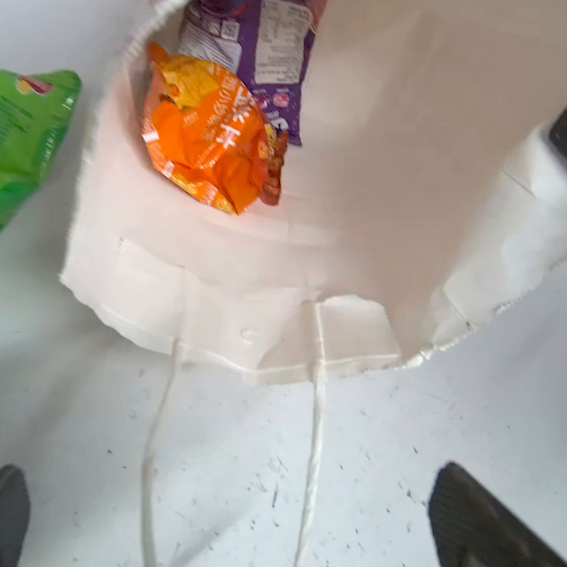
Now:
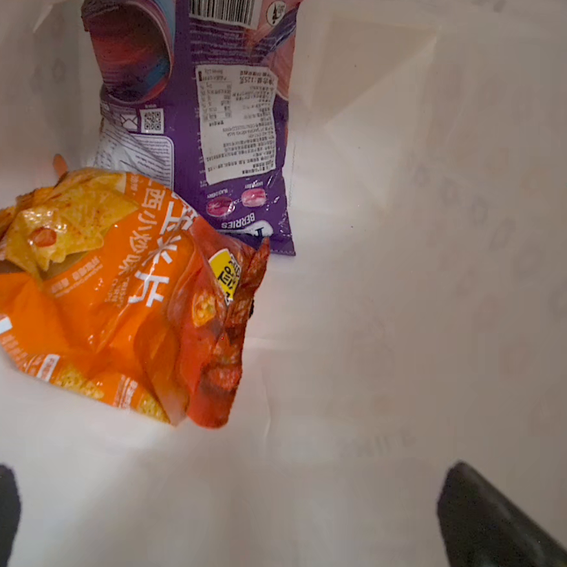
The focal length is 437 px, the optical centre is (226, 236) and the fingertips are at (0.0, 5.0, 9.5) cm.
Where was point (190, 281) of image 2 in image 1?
[256, 134]
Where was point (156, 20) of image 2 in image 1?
out of view
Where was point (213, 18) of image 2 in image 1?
out of view
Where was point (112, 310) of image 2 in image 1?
[205, 144]
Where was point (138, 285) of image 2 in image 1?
[222, 132]
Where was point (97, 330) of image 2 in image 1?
[196, 154]
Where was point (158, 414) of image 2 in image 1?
[228, 208]
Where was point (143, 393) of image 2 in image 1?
[221, 195]
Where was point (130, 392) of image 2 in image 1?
[213, 193]
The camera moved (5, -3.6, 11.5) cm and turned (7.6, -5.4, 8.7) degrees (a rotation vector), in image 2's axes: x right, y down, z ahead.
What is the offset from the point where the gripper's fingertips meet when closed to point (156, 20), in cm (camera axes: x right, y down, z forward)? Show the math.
In image 1: out of view, so can't triangulate
Depth by eye ≈ 22.4 cm
Right of the camera ≈ -3.6 cm
Down from the camera ≈ -10.4 cm
From the fingertips = (right, down, depth) - fingertips = (-3.6, -10.4, 22.4) - (0.0, 5.0, 9.5) = (-3.6, -15.4, 12.9) cm
Between the fingers? no
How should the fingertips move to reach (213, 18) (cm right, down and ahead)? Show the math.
In image 1: out of view, so can't triangulate
Depth by eye ≈ 23.0 cm
Right of the camera ≈ -0.7 cm
Down from the camera ≈ -10.8 cm
From the fingertips = (right, down, depth) - fingertips = (-0.7, -10.8, 23.0) - (0.0, 5.0, 9.5) = (-0.7, -15.8, 13.5) cm
Between the fingers? no
